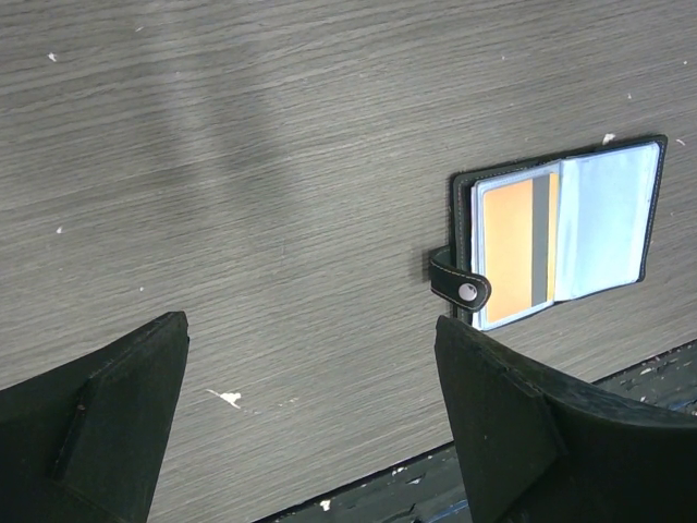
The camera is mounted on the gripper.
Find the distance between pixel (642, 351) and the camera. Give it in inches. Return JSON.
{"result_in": 15.5}
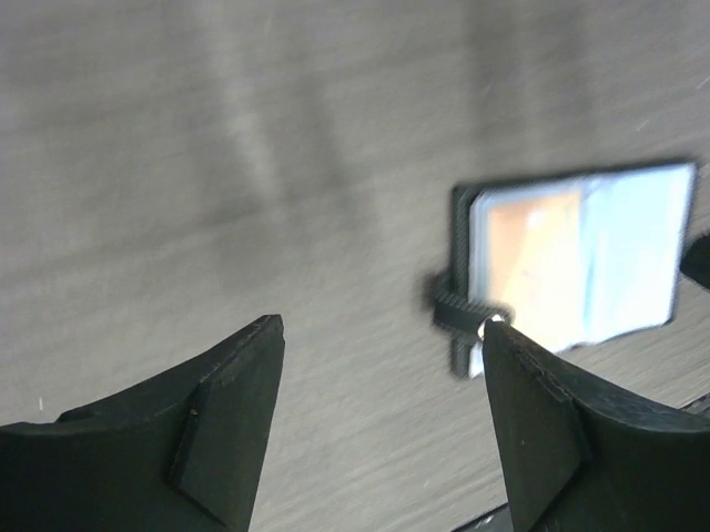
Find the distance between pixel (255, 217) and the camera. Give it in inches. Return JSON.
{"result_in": 7.8}
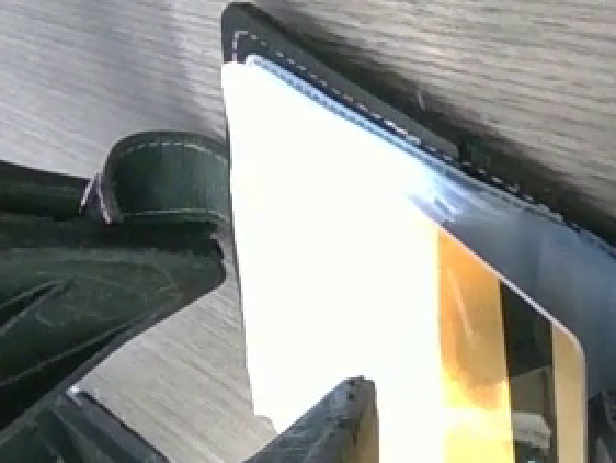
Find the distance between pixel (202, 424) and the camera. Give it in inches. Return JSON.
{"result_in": 13.1}
